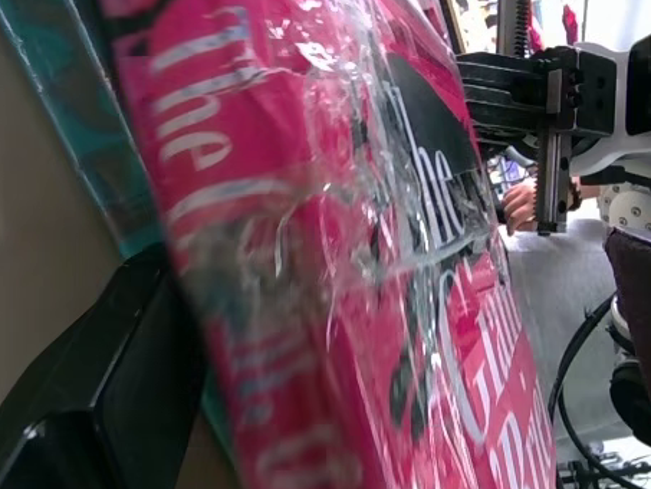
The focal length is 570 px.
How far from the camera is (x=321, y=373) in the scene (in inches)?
2.92

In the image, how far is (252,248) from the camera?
2.84 inches

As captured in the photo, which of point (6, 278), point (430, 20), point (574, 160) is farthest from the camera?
point (574, 160)

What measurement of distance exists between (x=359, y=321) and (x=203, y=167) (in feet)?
0.09

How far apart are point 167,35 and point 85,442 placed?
48mm

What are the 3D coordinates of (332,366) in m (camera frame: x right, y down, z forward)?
(0.001, 0.016, 0.074)

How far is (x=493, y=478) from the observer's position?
141mm

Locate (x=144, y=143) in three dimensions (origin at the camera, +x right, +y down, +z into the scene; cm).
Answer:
(-2.3, -1.3, 7.4)

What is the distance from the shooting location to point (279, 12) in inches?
2.88

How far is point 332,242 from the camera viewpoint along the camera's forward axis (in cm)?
7.2

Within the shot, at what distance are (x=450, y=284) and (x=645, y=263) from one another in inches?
2.25

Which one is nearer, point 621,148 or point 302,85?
point 302,85

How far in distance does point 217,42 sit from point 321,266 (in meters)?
0.03

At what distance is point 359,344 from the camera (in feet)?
0.25

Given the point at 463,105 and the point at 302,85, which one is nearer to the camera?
the point at 302,85

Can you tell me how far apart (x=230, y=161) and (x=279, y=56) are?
15 mm

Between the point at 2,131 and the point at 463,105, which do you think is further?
the point at 463,105

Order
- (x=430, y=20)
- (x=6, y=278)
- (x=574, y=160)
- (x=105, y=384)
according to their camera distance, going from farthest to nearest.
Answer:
(x=574, y=160) > (x=430, y=20) > (x=6, y=278) > (x=105, y=384)

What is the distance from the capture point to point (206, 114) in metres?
0.07

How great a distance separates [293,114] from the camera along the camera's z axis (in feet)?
0.23

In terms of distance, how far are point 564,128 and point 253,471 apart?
0.21 meters

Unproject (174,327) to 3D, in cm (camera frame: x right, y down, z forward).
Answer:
(-2.0, 1.1, 7.7)

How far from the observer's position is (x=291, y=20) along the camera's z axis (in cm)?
7.5
